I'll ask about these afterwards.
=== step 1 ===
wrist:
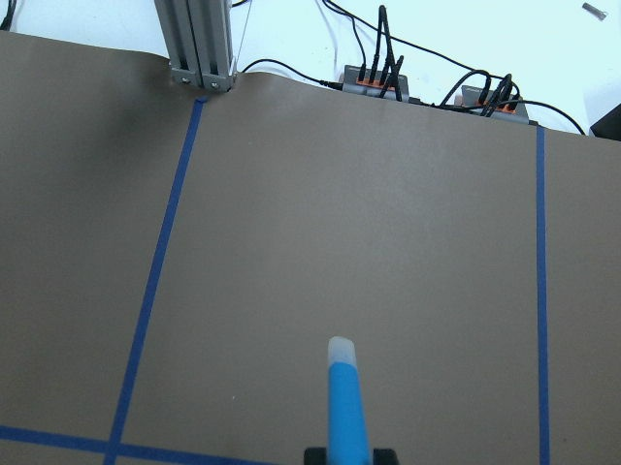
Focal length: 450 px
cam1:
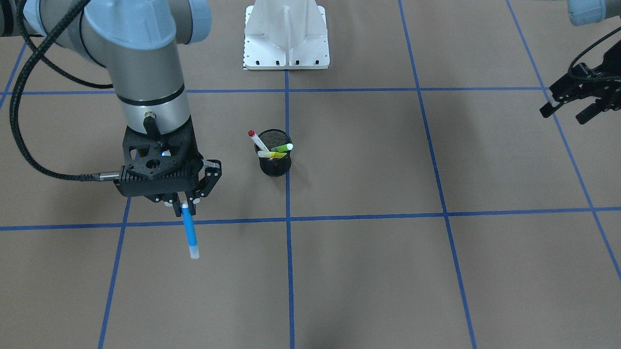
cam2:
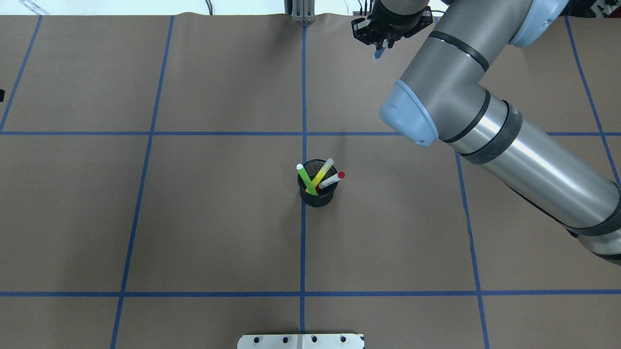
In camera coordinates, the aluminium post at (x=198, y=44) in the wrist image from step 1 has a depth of 17.8 in.
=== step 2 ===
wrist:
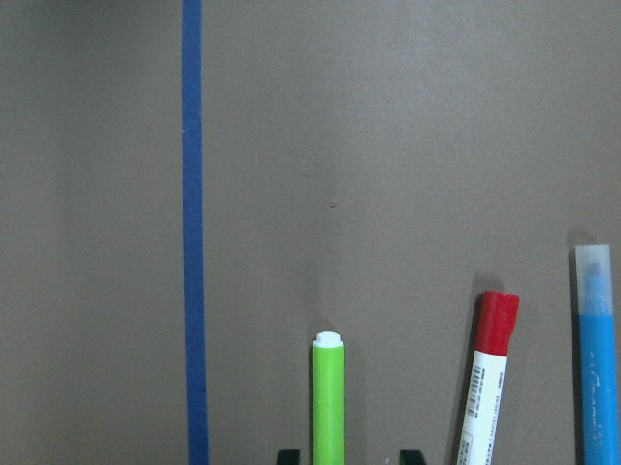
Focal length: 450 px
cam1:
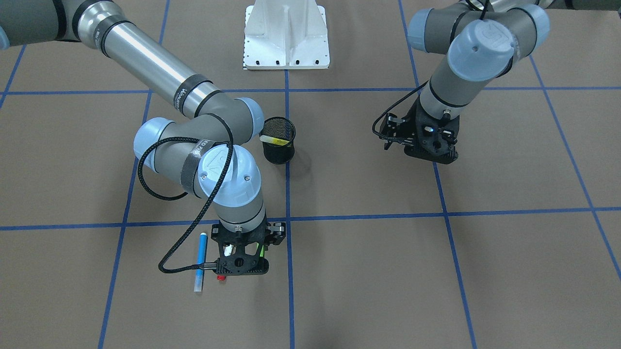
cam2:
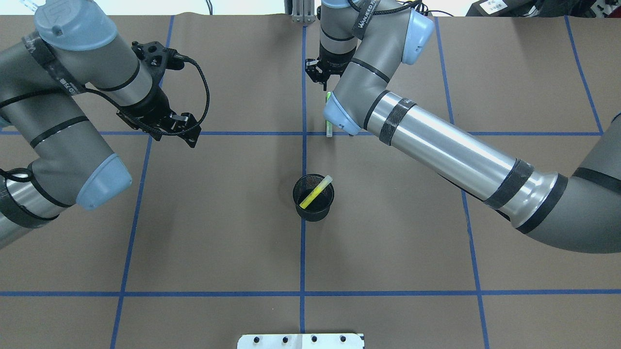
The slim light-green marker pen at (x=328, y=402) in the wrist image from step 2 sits 8.7 in from the camera.
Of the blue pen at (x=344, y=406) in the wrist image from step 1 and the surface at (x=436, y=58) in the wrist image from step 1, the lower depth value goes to the blue pen at (x=344, y=406) in the wrist image from step 1.
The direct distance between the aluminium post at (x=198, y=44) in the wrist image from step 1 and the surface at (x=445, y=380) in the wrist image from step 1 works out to 16.3 in.
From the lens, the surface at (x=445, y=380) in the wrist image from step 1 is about 17.2 in away.
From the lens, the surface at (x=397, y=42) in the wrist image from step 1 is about 27.2 in away.
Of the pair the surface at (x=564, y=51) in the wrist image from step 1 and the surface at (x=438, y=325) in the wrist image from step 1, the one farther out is the surface at (x=564, y=51) in the wrist image from step 1.
